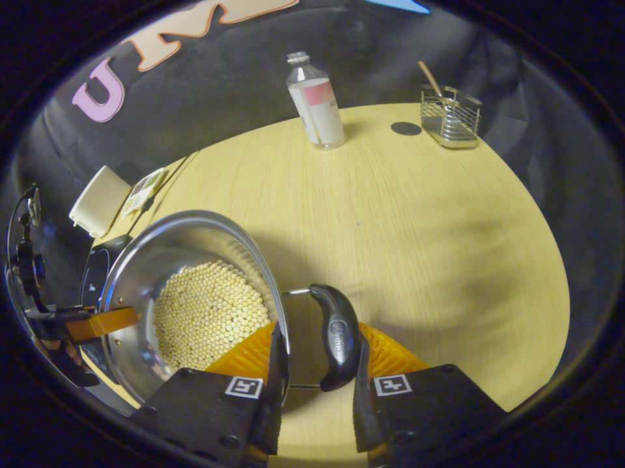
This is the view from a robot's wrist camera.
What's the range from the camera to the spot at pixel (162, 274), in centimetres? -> About 21.9 cm.
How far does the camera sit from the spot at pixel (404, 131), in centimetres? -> About 30.4 cm.
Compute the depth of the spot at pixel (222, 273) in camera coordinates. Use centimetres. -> About 21.2 cm.
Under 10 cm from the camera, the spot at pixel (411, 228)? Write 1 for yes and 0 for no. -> 0
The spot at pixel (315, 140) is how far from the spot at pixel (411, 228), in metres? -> About 0.220 m.
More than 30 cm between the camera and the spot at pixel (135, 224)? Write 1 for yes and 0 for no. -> 1
